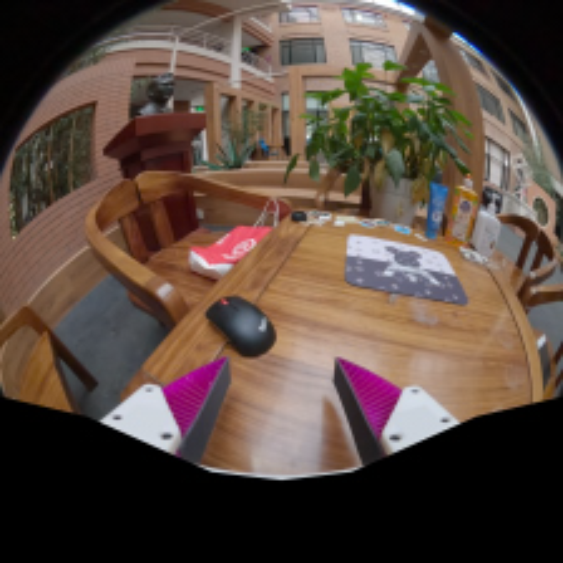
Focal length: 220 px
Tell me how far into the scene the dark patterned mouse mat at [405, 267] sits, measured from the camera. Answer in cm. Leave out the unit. 38.4
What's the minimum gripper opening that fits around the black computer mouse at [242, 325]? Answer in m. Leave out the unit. 0.051
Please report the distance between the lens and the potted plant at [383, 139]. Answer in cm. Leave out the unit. 72.6
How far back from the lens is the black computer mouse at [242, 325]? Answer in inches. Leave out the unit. 9.8
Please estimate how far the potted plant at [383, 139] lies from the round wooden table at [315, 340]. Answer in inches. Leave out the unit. 36.1
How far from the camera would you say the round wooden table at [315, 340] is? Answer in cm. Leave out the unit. 26.0
